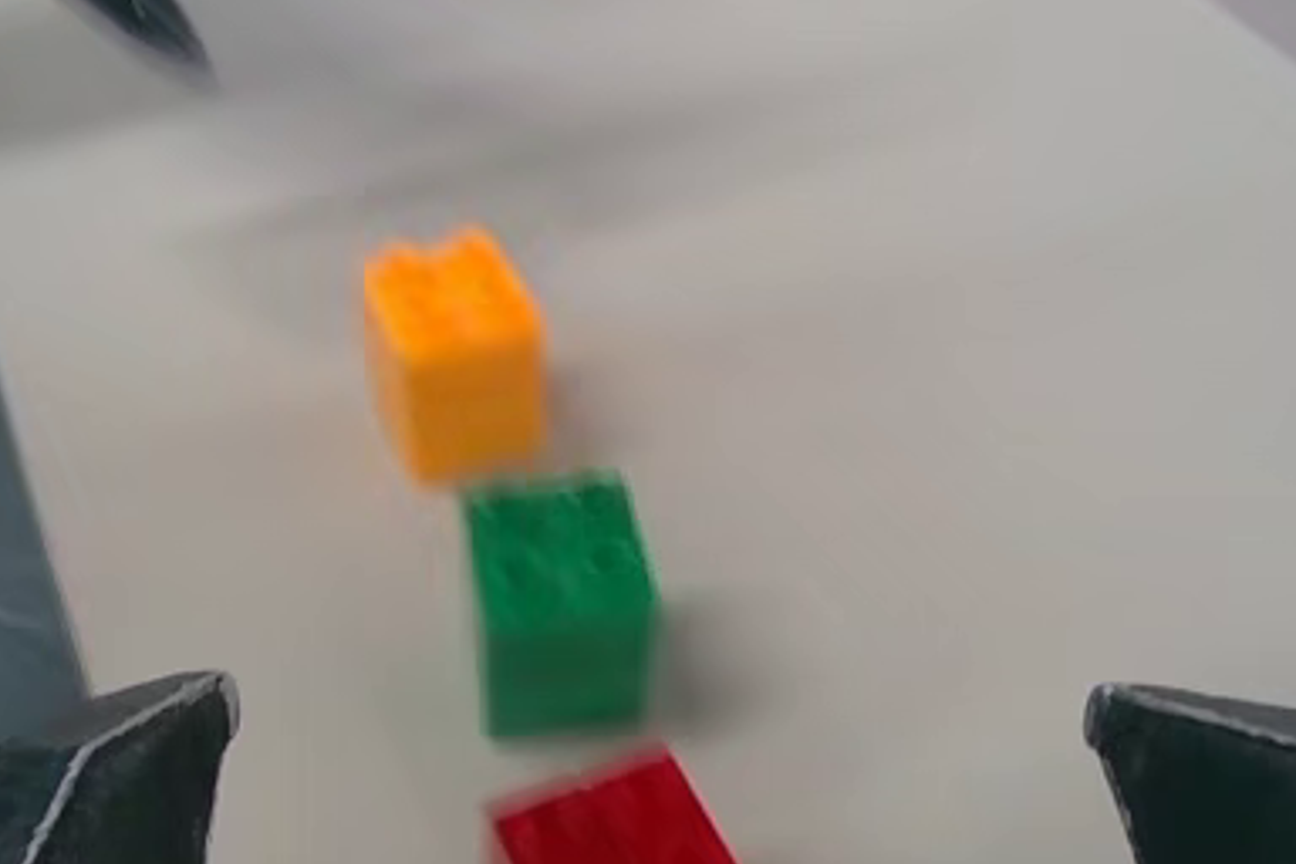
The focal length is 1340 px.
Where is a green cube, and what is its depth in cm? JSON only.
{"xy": [555, 548], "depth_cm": 23.7}
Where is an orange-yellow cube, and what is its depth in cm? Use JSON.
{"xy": [450, 312], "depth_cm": 26.9}
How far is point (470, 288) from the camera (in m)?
0.27
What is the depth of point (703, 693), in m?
0.26
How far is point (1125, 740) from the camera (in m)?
0.10
